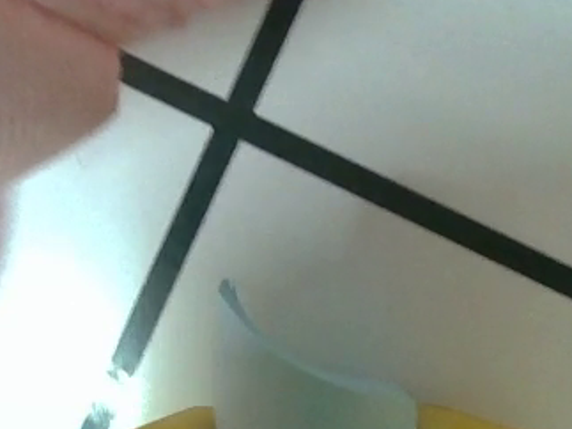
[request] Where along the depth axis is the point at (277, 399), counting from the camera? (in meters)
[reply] about 0.076 meters
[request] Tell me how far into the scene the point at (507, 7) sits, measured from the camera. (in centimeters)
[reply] about 8.5 centimeters
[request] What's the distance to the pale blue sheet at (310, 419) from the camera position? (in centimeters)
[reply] about 7.4 centimeters
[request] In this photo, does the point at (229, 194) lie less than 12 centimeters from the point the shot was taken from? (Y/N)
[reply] Y
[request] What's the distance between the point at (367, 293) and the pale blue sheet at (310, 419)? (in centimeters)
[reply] about 2.5 centimeters
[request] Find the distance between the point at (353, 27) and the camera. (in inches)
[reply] about 3.4 inches
